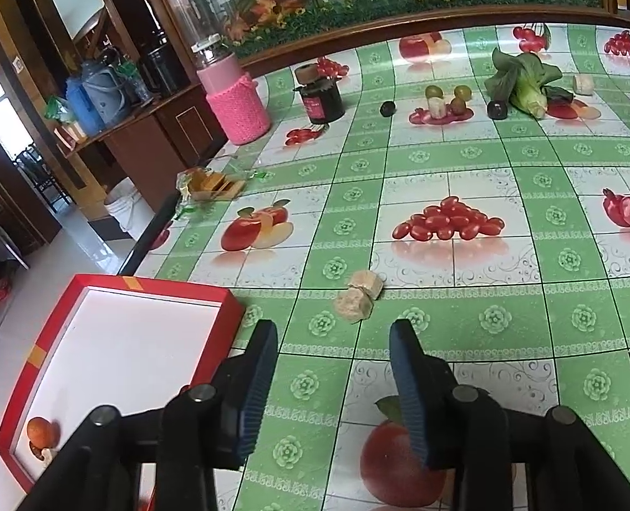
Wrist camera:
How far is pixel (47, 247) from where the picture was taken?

278.6 cm.

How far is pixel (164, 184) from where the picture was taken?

161.4 cm.

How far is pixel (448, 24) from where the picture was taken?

92.8 cm.

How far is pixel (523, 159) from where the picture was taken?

29.5 cm.

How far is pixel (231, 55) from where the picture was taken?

44.3 cm.

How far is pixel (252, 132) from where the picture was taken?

51.8 cm.

